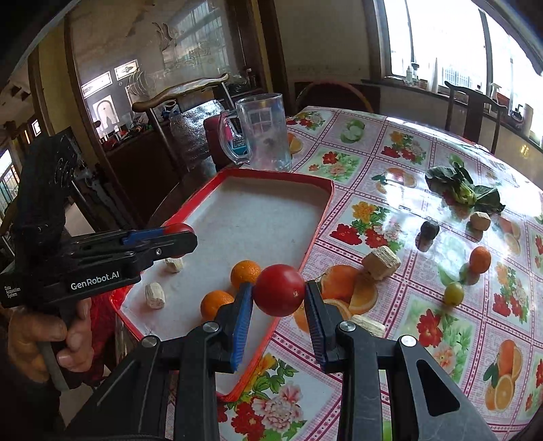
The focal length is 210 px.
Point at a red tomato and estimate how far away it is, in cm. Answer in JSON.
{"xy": [280, 287], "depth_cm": 10.9}
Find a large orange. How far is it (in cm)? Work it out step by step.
Position in the image: (246, 270)
Opposite edges: (230, 279), (259, 266)
Span in the image = √((259 − 230)² + (279 − 266)²) = 32 px
True span ≈ 3.3 cm
Depth = focal length × true span / span in the image = 210 × 3.3 / 32 = 21.7 cm
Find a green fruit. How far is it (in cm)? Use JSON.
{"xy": [449, 297], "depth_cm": 15.4}
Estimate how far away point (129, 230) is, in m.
0.163
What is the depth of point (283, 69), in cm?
134.6
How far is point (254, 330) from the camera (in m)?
0.186
